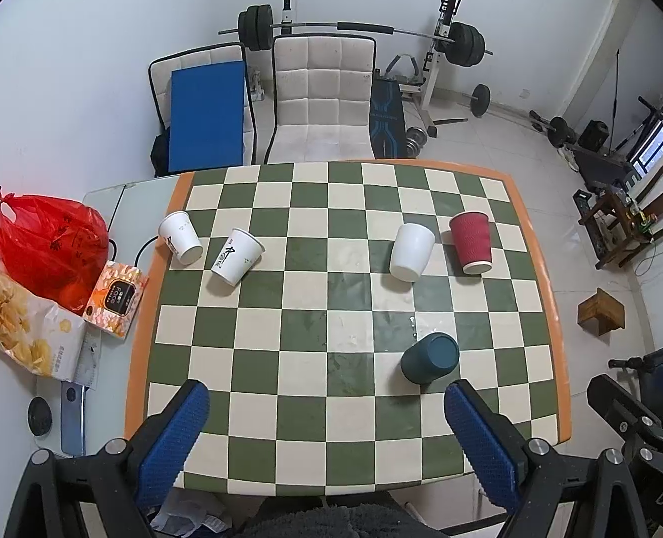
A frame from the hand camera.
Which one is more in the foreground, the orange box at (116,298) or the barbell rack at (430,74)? orange box
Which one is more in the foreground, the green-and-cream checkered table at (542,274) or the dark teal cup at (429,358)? dark teal cup
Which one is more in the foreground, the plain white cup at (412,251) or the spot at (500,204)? plain white cup at (412,251)
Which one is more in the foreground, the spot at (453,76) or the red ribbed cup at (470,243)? red ribbed cup at (470,243)
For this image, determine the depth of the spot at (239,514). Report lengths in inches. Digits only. 34
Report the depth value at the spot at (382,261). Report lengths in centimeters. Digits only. 59
